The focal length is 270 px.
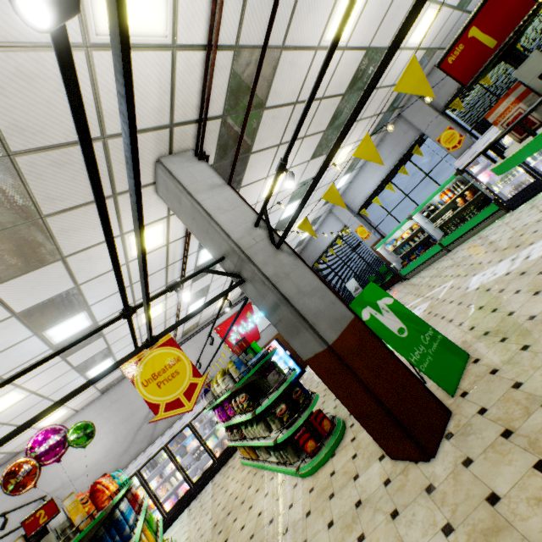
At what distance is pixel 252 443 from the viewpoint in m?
5.97

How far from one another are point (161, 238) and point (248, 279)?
8.78 ft

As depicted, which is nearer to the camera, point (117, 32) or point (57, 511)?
point (117, 32)

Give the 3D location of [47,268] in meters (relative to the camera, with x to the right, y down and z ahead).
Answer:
(-3.26, -0.04, 3.96)

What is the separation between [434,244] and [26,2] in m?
12.5

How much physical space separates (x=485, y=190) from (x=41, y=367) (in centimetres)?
1374

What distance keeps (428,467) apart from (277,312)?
2.29 metres

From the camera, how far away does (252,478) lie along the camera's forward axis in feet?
21.4

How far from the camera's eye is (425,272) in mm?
10742

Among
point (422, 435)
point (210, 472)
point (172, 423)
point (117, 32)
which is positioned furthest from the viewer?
point (172, 423)

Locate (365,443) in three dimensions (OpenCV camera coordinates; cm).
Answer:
(143, 261, 411)

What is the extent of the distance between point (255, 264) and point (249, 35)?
288cm

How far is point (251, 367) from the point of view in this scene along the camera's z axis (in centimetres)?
511

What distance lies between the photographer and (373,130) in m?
9.50

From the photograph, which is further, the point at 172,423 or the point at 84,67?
the point at 172,423

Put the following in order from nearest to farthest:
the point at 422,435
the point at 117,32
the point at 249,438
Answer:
the point at 117,32 < the point at 422,435 < the point at 249,438

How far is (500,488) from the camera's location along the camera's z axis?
2.14 meters

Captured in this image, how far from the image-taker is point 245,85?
3.96 m

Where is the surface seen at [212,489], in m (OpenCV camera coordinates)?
(-1.81, 6.80, 8.45)

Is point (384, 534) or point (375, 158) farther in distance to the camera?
point (384, 534)

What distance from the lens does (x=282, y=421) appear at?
4.85 m

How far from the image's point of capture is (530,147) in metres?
1.08

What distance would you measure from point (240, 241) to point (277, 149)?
11.0 ft
